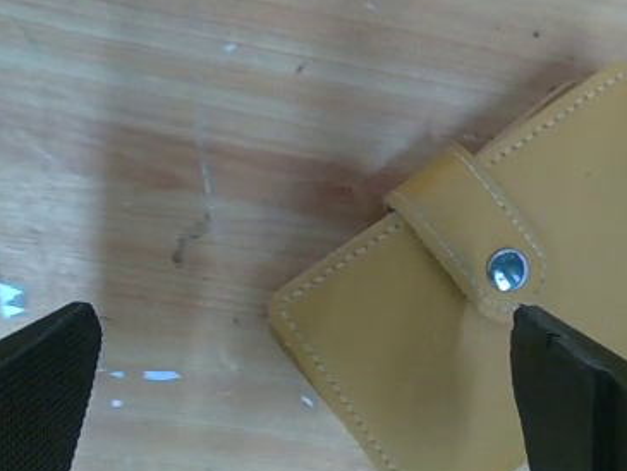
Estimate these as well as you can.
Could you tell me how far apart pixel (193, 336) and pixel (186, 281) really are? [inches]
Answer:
0.6 inches
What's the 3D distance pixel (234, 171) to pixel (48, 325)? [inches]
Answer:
2.6 inches
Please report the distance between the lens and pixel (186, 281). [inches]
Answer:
7.3 inches
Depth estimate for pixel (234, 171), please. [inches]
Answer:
7.1 inches
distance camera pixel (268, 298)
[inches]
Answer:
7.4 inches
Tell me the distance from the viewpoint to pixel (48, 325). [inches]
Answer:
5.2 inches
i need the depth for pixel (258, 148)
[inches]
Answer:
7.1 inches
